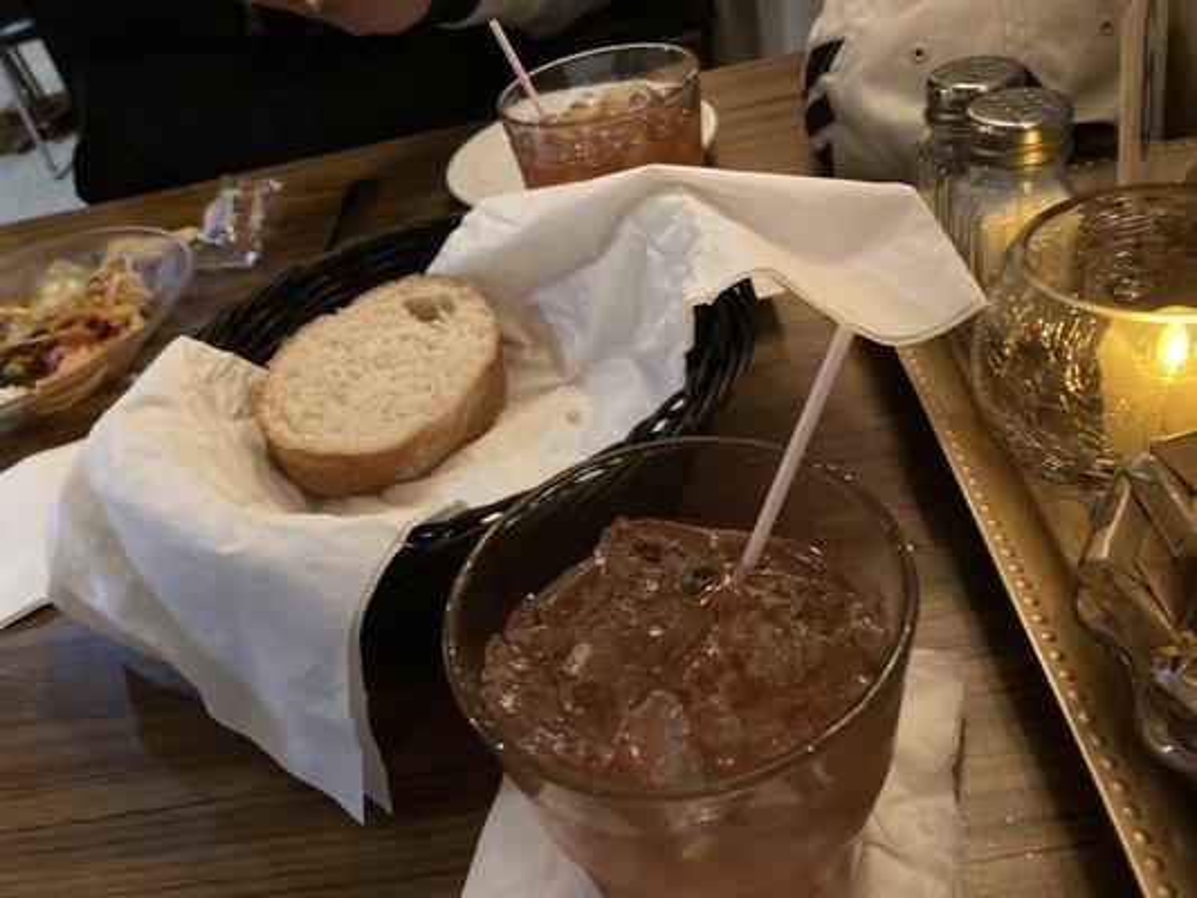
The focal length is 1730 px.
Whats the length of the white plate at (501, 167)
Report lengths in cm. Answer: 13.1 centimetres.
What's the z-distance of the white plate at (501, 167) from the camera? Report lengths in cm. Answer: 81.8 centimetres.
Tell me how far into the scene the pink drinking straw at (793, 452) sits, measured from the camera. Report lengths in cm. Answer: 44.3 centimetres.
